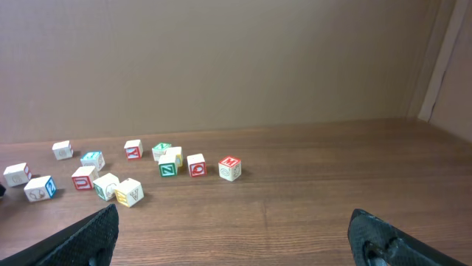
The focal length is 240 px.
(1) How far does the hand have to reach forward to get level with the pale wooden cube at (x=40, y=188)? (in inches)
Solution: 9.6
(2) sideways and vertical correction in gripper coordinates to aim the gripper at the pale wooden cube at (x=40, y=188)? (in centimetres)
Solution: left by 32.2, down by 17.7
